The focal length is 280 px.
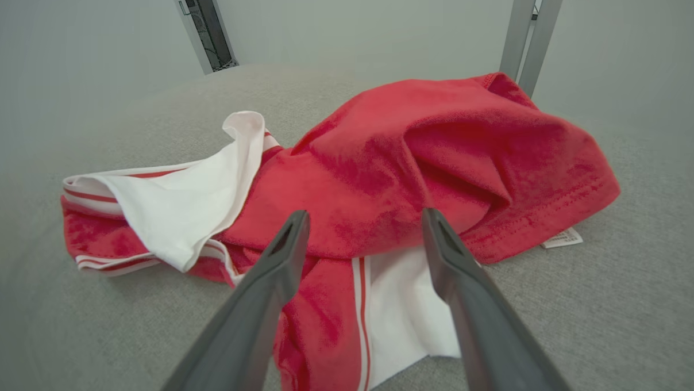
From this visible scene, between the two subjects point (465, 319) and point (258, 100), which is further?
point (258, 100)

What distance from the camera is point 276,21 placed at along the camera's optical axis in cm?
86.3

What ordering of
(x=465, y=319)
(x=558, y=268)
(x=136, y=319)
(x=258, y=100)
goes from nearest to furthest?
(x=465, y=319) < (x=558, y=268) < (x=136, y=319) < (x=258, y=100)

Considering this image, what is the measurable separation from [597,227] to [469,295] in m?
0.166

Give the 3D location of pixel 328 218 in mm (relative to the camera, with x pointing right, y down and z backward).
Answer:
(-9, 12, -152)

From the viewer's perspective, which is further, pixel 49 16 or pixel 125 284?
pixel 49 16

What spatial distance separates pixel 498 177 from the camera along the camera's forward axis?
0.477 ft

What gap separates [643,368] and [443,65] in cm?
64.6

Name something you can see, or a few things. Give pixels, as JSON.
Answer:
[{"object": "small white label", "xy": [563, 237]}]

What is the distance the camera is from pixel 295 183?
7.10 inches

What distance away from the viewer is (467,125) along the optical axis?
13.4 centimetres

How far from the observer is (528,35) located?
0.514m

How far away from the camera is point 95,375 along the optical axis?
16.1cm

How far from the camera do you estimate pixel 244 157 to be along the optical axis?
7.86 inches

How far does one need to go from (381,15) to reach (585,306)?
0.709 meters

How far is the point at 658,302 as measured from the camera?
0.446 feet

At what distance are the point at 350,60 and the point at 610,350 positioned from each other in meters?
0.802

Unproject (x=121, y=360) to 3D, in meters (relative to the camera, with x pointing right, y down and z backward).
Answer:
(-0.132, 0.097, -0.163)
